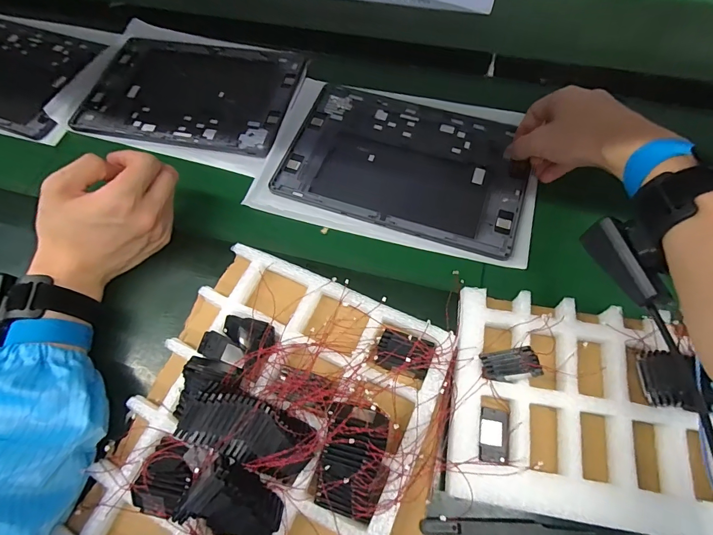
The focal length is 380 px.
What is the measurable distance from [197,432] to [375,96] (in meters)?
0.400

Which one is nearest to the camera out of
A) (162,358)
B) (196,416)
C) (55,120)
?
(196,416)

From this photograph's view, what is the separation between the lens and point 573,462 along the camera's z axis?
26.5 centimetres

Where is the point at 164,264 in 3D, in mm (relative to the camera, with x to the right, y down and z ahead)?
(-190, -3, 377)

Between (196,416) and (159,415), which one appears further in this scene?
(159,415)

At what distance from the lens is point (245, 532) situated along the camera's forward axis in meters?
0.244

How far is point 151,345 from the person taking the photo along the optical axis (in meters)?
0.337

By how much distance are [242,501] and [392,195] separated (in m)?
0.295

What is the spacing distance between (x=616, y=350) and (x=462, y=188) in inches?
7.99

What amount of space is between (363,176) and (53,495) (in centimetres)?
36.1

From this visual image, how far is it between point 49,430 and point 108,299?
126mm

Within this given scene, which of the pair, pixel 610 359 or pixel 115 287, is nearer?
pixel 610 359

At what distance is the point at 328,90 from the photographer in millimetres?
466

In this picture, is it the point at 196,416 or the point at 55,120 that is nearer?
the point at 196,416

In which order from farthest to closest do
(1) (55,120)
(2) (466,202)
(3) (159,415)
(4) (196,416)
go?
(1) (55,120), (2) (466,202), (3) (159,415), (4) (196,416)

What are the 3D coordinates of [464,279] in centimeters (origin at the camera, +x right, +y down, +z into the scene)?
(10.1, 1.2, 35.8)

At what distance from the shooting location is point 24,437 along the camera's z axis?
0.825 ft

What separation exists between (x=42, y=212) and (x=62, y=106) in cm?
22.5

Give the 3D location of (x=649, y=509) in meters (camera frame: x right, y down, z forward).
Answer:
(0.193, 0.159, 0.252)

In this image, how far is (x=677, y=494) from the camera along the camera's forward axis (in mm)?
256

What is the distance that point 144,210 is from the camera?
32.5 centimetres

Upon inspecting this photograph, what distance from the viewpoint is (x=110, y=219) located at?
31.0cm

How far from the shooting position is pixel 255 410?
261mm
